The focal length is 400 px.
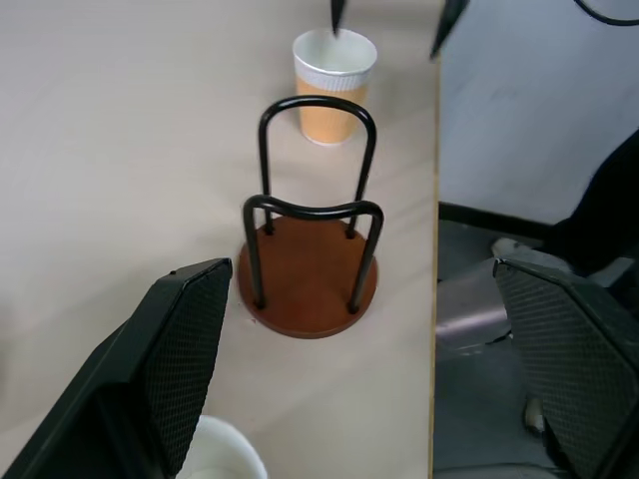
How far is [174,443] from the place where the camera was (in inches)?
2.73

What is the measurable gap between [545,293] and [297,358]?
0.677ft

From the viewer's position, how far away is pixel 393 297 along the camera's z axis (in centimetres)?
29.7

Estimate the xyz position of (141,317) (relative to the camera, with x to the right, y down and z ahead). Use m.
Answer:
(-0.031, 0.013, 0.068)

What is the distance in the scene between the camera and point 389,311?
0.954 feet

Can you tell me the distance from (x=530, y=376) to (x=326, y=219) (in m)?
0.11

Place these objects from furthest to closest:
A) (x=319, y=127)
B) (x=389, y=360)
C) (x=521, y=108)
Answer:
1. (x=521, y=108)
2. (x=319, y=127)
3. (x=389, y=360)

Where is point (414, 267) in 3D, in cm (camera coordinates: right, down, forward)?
(7.6, 2.2, 31.3)

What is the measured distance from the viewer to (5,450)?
227mm

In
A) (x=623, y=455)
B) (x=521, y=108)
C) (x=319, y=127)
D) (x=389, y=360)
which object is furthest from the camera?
(x=521, y=108)

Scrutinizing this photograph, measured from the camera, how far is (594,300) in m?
0.07

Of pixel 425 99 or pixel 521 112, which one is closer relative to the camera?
pixel 425 99

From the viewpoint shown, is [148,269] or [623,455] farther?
[148,269]

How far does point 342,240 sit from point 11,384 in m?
0.24

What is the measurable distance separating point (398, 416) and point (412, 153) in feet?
0.80

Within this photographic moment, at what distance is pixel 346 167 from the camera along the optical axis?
1.219ft

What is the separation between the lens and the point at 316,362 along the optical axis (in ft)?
0.87

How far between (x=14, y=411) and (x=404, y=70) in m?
0.47

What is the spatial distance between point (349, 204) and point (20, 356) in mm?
243

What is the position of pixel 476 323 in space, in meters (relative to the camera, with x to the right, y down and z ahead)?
(0.186, 0.098, 0.461)

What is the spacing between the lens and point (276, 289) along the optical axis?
11.21 inches

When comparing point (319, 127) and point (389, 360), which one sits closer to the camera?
point (389, 360)

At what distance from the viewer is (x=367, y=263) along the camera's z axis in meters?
0.23
